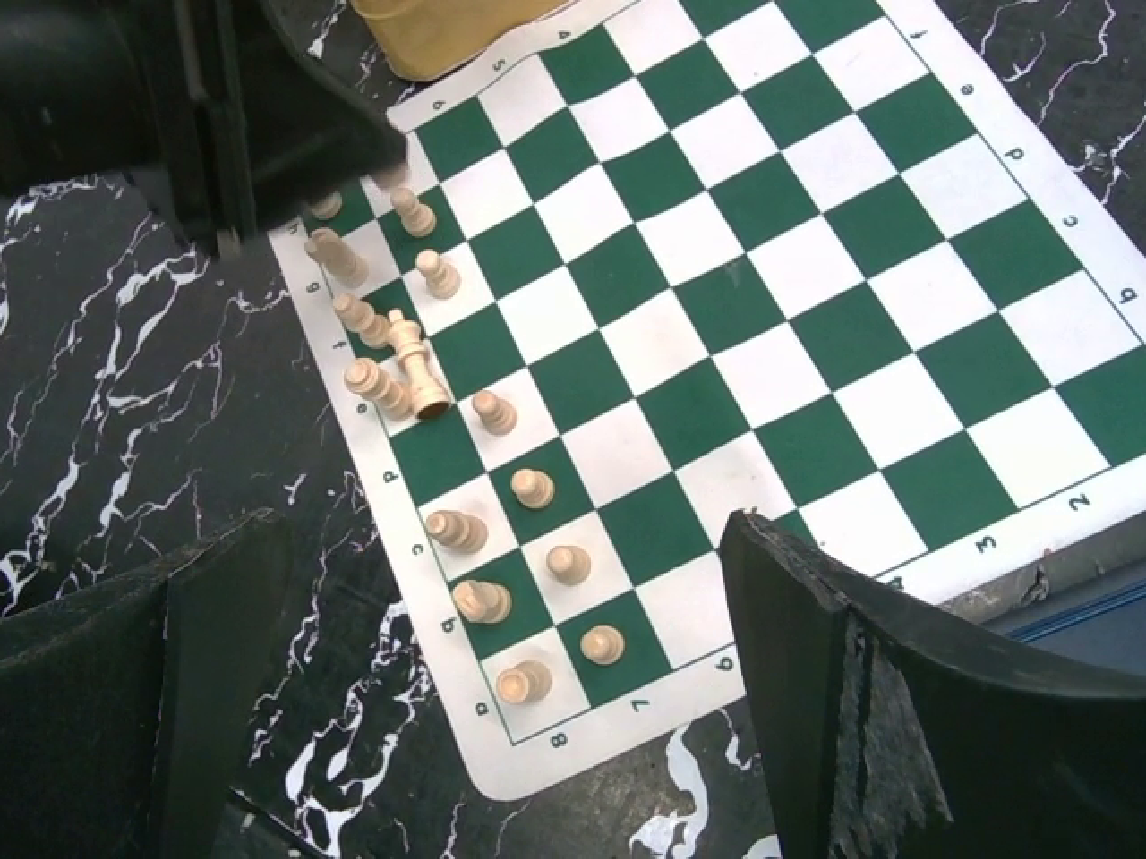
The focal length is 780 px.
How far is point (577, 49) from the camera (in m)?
0.39
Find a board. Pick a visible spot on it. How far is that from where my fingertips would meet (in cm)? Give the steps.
Where the fingertips would meet: pixel (500, 529), depth ≈ 14.9 cm
Board: pixel (786, 269), depth ≈ 33.9 cm
Forward = object depth - fingertip depth = 33.9 - 14.9 = 19.0 cm
Right of the fingertips ≈ 11.5 cm
Down from the fingertips ≈ -9.1 cm
Total distance = √(forward² + right² + down²) = √(19.0² + 11.5² + (-9.1)²) = 24.0 cm
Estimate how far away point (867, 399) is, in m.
0.32
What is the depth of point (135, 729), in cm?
9.2
